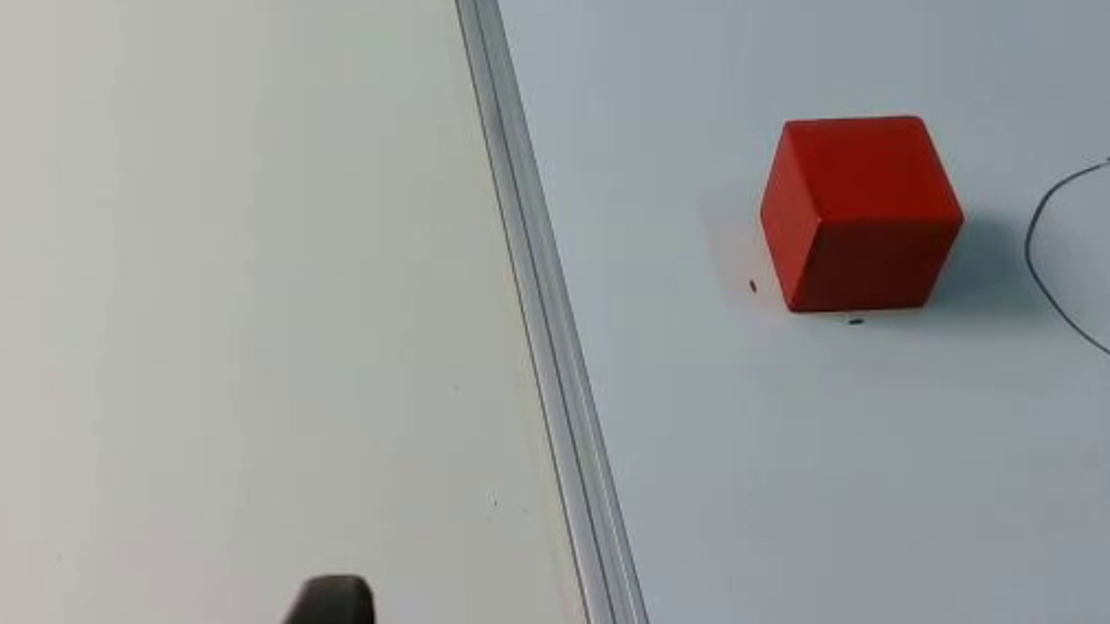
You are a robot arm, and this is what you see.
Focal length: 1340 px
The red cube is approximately 7.3 cm in width.
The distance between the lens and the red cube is 44.7 cm.
